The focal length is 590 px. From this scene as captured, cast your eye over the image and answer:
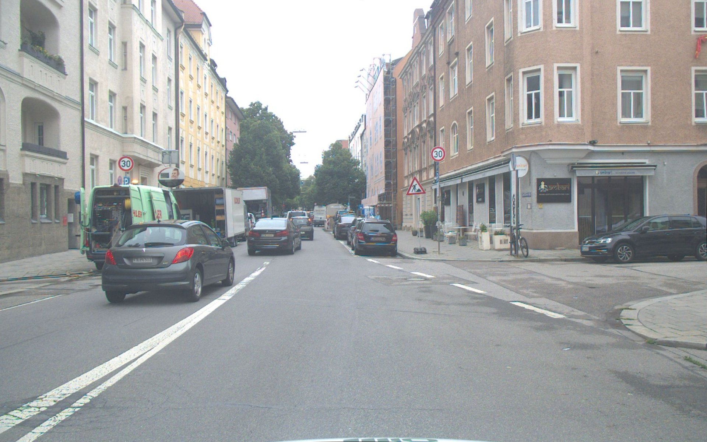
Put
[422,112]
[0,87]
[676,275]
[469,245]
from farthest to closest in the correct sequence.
1. [422,112]
2. [469,245]
3. [0,87]
4. [676,275]

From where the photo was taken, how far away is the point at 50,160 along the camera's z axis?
79.7 feet

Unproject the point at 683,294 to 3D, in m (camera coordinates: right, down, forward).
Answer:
(6.31, 1.43, 11.57)

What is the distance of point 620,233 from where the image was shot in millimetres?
18657

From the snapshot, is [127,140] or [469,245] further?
[127,140]

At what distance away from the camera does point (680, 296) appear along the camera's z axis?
11.3 meters

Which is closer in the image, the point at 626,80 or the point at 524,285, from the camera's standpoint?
the point at 524,285

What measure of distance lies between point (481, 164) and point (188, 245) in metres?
21.3

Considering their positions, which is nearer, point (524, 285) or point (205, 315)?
point (205, 315)

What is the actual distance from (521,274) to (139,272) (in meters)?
9.46

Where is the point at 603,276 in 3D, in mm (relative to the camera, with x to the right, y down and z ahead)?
(5979, 1386, 14535)

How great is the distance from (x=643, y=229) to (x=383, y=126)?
1688 inches

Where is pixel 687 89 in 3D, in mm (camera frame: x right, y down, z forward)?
(13014, -4839, 23590)

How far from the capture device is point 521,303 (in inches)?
423

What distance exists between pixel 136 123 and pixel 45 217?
37.0 ft

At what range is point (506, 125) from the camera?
24869 mm

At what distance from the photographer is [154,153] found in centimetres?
3848

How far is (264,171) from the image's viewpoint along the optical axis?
67652 millimetres

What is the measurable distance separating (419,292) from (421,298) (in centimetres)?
87

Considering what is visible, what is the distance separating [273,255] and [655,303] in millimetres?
16185

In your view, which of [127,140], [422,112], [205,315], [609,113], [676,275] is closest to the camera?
[205,315]

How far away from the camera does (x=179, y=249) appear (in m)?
10.6

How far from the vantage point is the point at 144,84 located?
36.3 meters
